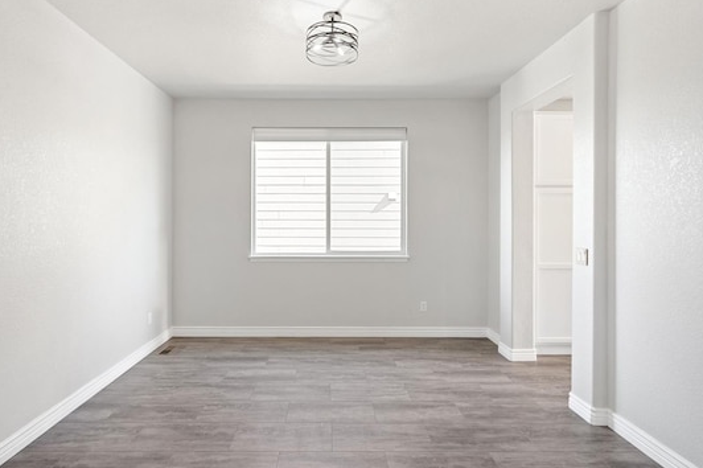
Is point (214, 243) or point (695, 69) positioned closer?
point (695, 69)

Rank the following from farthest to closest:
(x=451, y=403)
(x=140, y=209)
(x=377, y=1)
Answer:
(x=140, y=209)
(x=451, y=403)
(x=377, y=1)

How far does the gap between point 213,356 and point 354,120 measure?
2875 mm

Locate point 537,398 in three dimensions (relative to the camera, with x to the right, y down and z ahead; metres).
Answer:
(1.35, 1.20, 3.89)

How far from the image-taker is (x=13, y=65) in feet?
9.08

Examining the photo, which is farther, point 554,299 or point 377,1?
point 554,299

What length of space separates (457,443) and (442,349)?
7.32 feet

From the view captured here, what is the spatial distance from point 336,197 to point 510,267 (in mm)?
1997

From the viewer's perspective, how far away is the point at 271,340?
5.61 meters

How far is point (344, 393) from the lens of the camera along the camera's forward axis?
12.8 feet

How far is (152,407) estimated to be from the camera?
3568 mm

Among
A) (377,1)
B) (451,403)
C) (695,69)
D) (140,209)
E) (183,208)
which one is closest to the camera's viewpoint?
(695,69)

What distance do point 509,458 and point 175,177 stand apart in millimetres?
4356

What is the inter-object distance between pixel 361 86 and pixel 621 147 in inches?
104

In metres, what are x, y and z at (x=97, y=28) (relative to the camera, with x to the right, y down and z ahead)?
(-1.77, -1.43, 3.51)

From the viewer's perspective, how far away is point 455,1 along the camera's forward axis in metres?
3.17

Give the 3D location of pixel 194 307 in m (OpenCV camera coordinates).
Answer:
(-1.73, 0.81, 5.71)

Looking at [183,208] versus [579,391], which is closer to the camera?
[579,391]

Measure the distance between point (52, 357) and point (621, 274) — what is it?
3538 mm

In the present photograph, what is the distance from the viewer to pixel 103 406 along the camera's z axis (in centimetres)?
358

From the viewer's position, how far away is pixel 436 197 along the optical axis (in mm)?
5790

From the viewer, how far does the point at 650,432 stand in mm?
2970

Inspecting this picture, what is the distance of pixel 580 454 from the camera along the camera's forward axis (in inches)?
117
